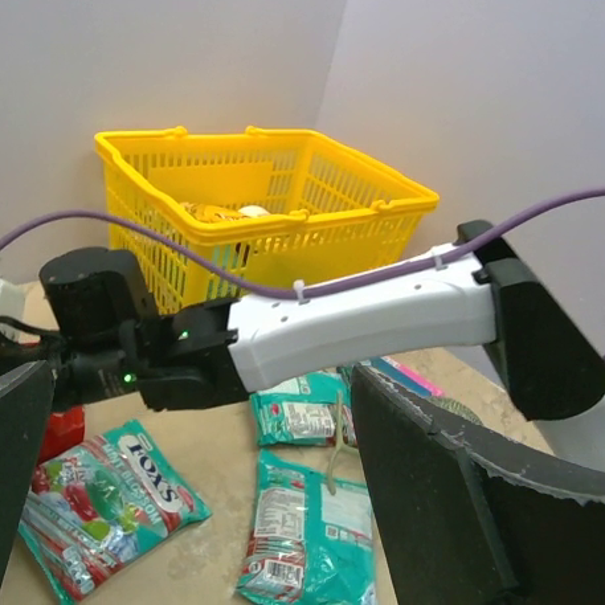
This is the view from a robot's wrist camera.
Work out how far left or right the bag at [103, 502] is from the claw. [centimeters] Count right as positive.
-11.0
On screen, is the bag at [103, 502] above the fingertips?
no
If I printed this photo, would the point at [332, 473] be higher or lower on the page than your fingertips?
lower
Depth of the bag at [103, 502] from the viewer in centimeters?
48.9
